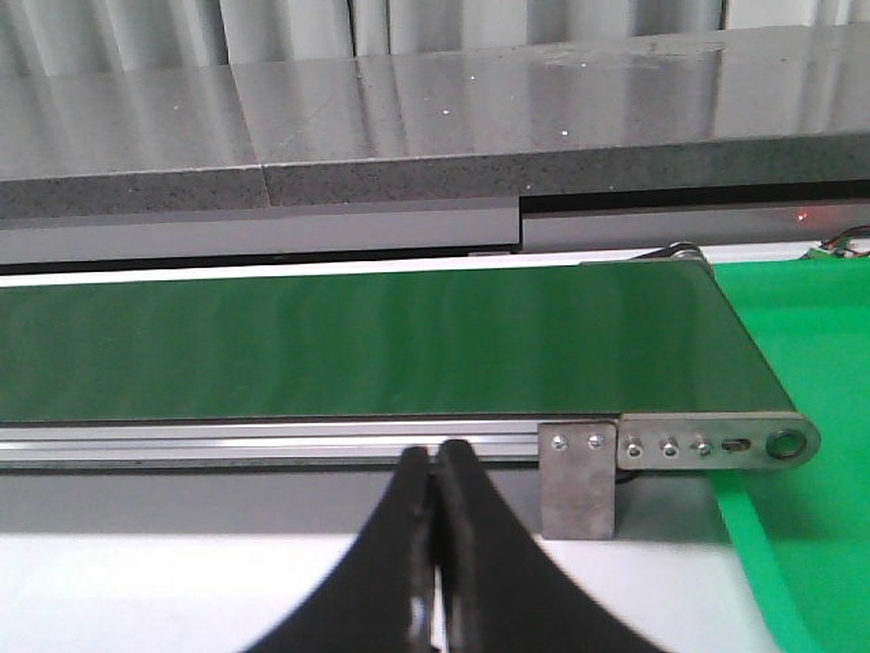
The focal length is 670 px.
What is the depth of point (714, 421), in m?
0.285
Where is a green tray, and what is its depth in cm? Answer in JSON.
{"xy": [798, 523], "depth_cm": 32.0}
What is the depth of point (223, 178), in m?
0.594
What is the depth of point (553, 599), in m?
0.069
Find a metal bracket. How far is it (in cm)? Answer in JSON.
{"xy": [578, 449], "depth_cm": 29.9}
